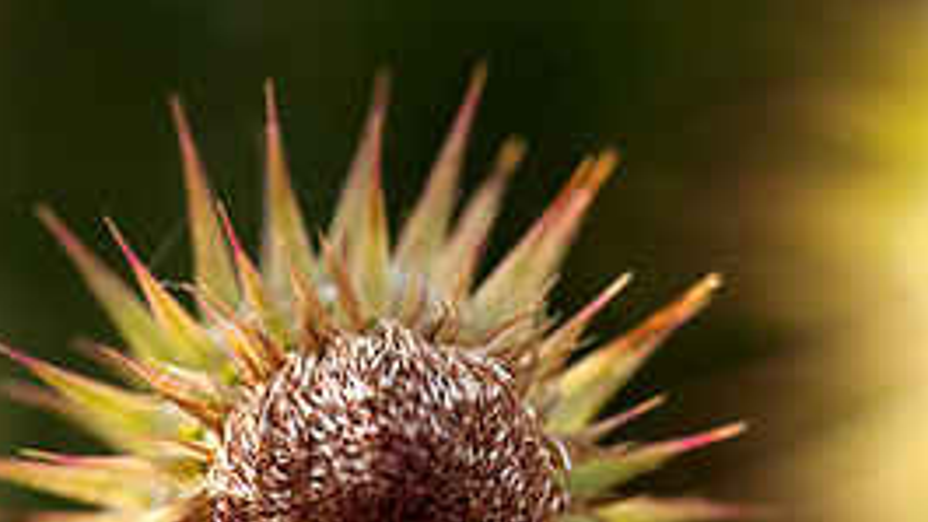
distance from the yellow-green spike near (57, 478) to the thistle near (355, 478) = 0.7 inches.
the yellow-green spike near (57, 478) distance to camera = 5.1 inches.
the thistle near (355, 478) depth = 4.7 inches.
